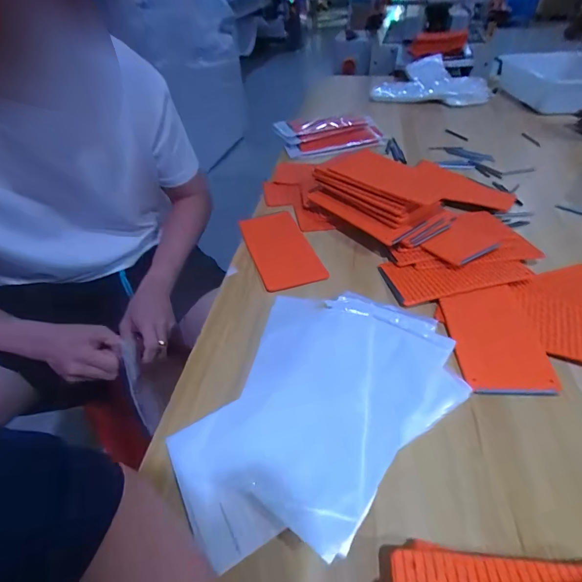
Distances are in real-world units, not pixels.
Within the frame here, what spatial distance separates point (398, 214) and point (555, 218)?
336mm

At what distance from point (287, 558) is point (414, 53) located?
6.212ft

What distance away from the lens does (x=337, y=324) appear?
422mm

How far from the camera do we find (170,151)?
623mm

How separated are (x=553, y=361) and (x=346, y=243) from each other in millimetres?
328

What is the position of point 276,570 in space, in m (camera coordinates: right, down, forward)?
(-0.012, 0.223, 0.276)

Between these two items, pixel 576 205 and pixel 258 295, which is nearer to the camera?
pixel 258 295

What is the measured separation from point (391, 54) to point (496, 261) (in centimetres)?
152.7

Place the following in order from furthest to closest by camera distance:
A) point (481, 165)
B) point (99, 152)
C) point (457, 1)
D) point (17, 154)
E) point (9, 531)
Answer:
point (457, 1)
point (481, 165)
point (99, 152)
point (17, 154)
point (9, 531)

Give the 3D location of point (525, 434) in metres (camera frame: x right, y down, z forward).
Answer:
(0.233, 0.142, 0.343)

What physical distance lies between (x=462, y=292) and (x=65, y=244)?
2.045 feet

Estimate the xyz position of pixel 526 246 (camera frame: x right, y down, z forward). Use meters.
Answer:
(0.369, -0.070, 0.542)

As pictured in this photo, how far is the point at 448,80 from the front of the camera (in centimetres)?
139.2

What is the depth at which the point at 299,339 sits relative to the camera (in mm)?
416

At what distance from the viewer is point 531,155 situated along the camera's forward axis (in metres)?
0.869

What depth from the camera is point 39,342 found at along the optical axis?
50.4 cm

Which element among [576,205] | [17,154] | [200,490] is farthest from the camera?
[576,205]

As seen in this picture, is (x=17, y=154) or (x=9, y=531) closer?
(x=9, y=531)

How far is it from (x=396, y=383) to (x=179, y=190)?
53.3 cm

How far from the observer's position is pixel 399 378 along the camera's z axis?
0.362 meters

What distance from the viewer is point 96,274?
63.1cm

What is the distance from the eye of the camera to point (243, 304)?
1.571ft
